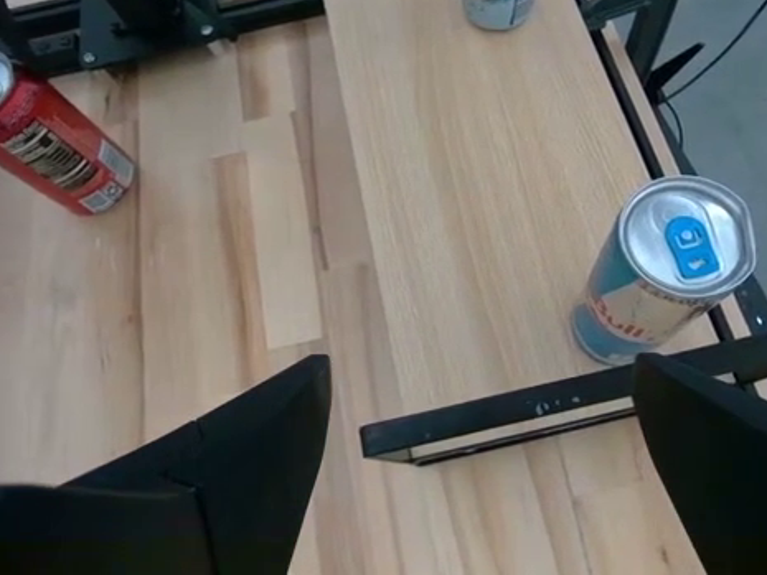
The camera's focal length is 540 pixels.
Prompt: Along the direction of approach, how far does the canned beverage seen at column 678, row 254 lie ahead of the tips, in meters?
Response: 0.098 m

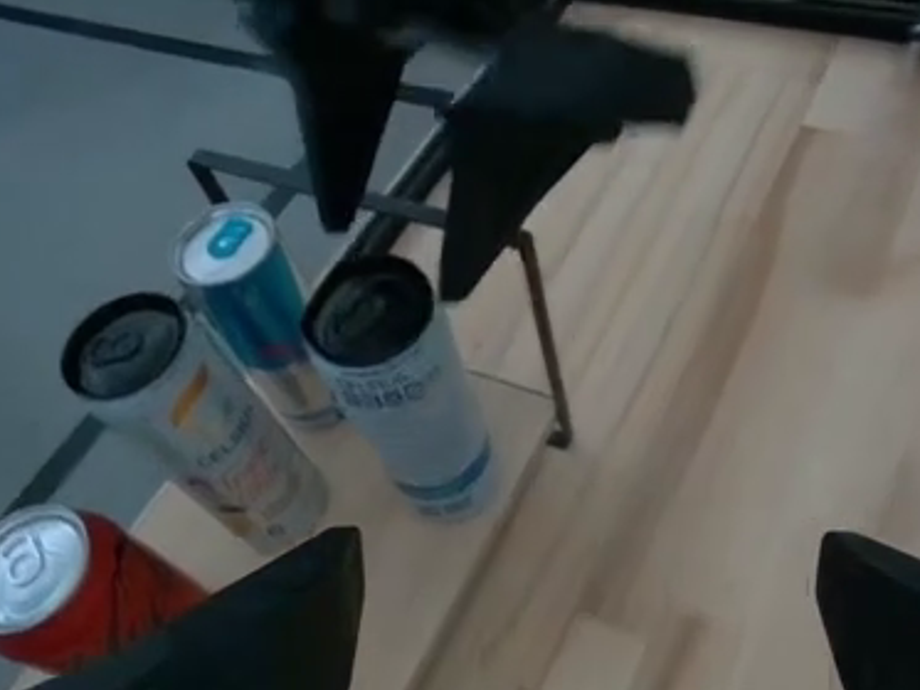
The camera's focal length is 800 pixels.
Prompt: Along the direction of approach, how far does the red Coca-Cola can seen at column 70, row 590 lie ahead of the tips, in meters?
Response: 0.172 m

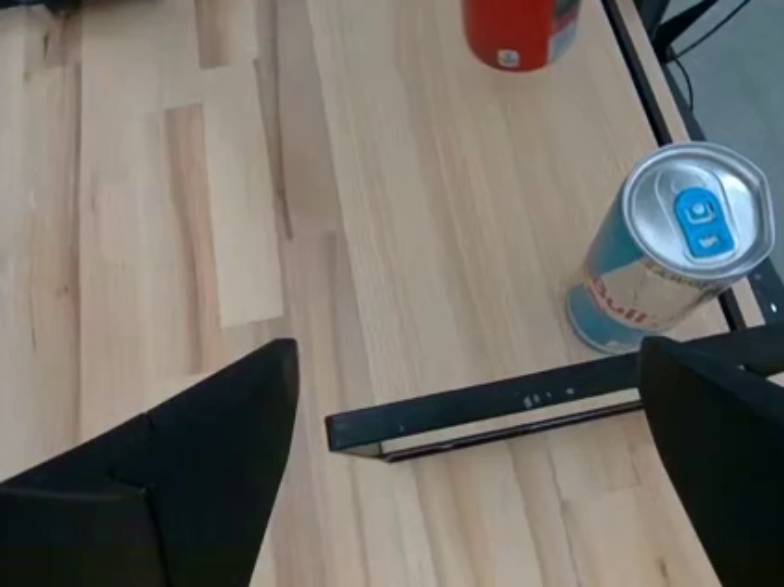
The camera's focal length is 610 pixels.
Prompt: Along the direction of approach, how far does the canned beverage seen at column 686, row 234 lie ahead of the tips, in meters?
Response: 0.098 m

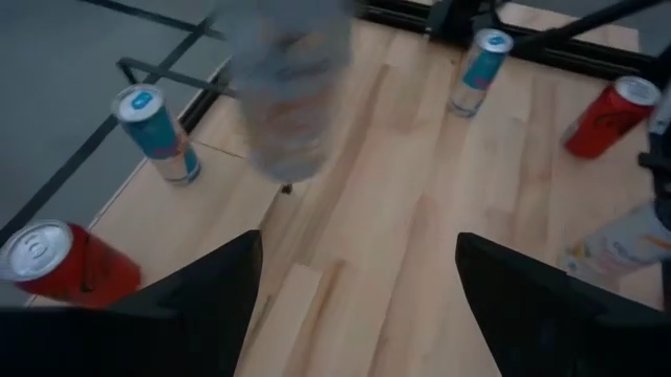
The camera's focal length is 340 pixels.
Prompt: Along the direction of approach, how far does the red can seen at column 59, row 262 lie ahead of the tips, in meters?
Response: 0.147 m

